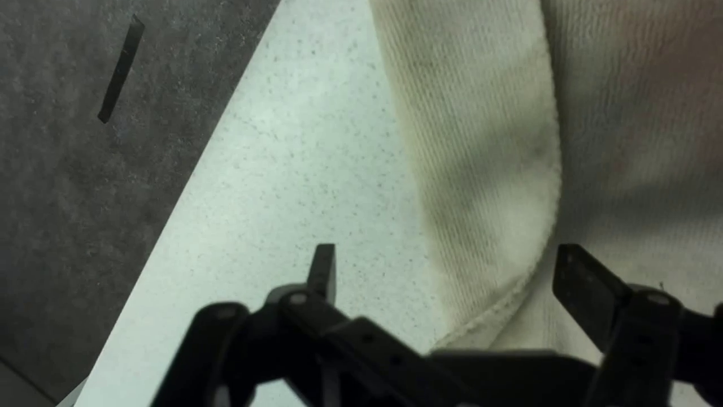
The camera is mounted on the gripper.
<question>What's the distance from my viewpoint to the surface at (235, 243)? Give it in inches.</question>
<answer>I'd estimate 10.9 inches.</answer>
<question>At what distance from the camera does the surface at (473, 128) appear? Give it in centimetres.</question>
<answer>The depth is 17.4 centimetres.</answer>
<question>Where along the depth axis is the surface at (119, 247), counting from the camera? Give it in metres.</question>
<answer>About 2.164 metres from the camera.</answer>
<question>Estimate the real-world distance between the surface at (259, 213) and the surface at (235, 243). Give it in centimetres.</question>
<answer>Estimated: 3.8 centimetres.</answer>
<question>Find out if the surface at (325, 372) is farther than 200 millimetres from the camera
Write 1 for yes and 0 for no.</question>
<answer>0</answer>
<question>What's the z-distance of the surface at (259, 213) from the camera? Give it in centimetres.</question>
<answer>That's 25.5 centimetres.</answer>
